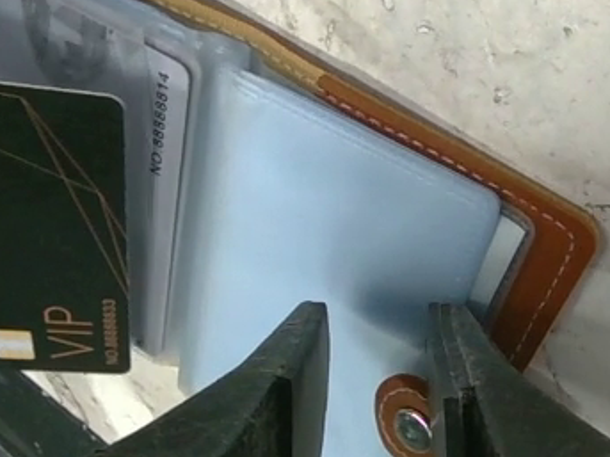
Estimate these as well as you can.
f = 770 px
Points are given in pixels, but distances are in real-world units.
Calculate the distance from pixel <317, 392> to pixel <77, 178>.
67 millimeters.
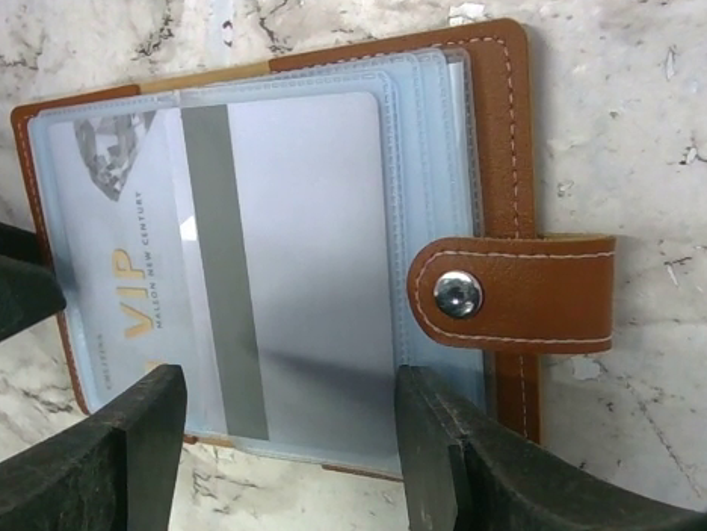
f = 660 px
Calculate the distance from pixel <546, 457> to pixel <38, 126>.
167 millimeters.
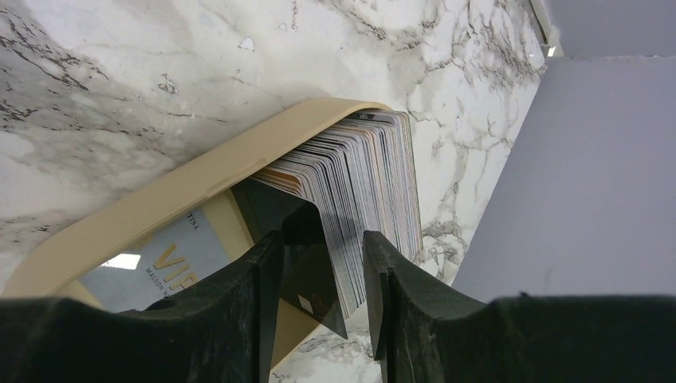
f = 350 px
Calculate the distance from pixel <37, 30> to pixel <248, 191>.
89 millimeters.
